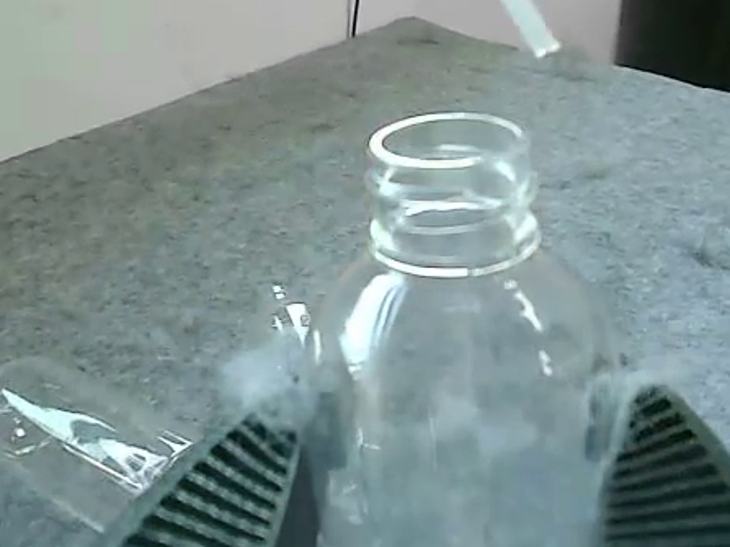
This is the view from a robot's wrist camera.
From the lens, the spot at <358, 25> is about 67 centimeters away.
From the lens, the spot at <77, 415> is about 30 centimeters away.
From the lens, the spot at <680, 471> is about 10 centimeters away.
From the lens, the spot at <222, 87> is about 60 centimeters away.
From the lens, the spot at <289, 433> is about 12 centimeters away.
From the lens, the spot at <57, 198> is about 45 centimeters away.
